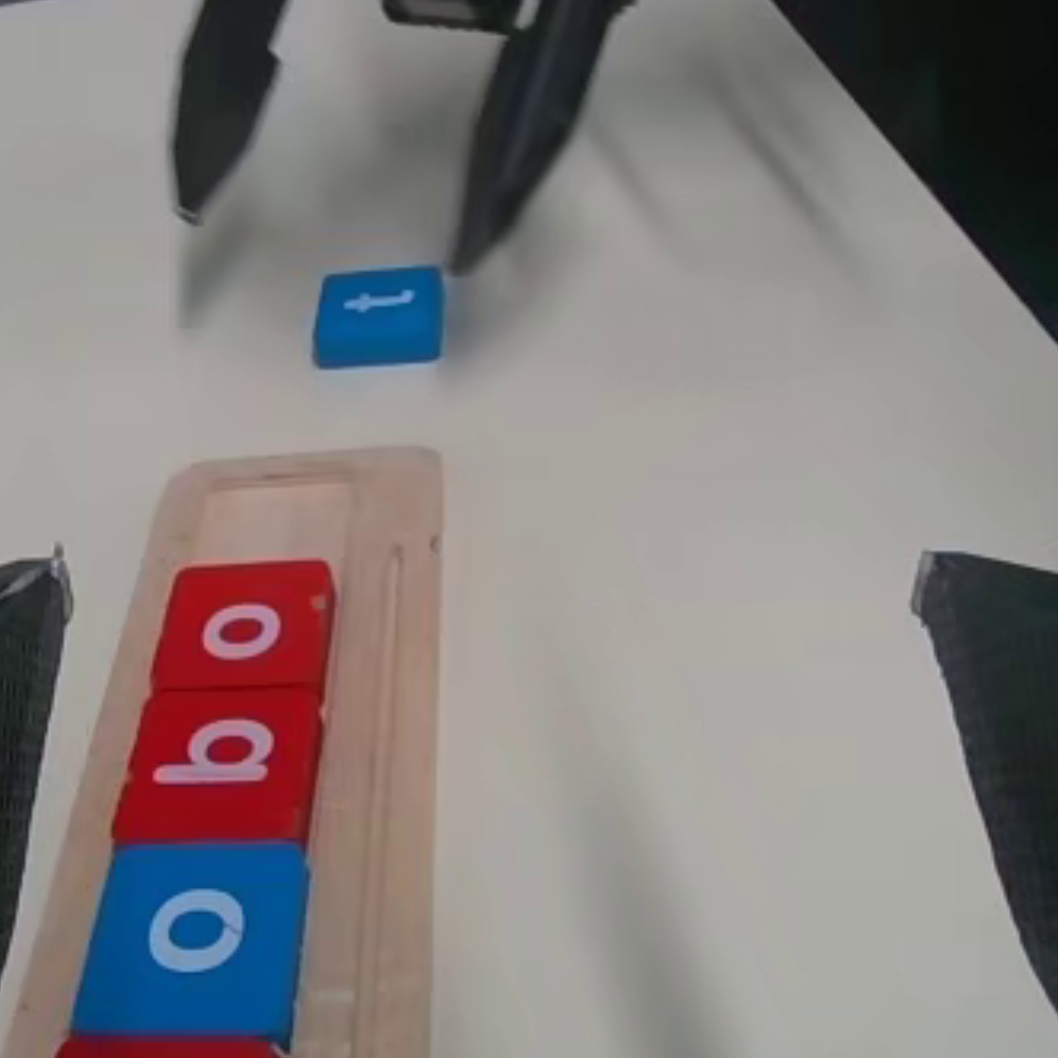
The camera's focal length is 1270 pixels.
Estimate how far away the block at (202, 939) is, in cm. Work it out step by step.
Real size ~ 3.3 cm
Endpoints: (95, 934), (298, 944)
Size in the image = sqrt((298 - 95)**2 + (944 - 934)**2) = 203 px
Distance from the camera = focal length * real size / size in the image = 1270 * 3.3 / 203 = 20.6 cm
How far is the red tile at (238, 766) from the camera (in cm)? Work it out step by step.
Real size ~ 3.4 cm
Endpoints: (129, 766), (313, 766)
Size in the image = 313 - 129 = 184 px
Distance from the camera = focal length * real size / size in the image = 1270 * 3.4 / 184 = 23.5 cm
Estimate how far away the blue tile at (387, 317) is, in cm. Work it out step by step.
Real size ~ 3.4 cm
Endpoints: (317, 317), (441, 317)
Size in the image = 441 - 317 = 124 px
Distance from the camera = focal length * real size / size in the image = 1270 * 3.4 / 124 = 34.8 cm
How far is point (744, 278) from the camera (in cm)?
34.1
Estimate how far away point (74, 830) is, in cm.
22.6
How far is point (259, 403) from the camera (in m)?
0.329
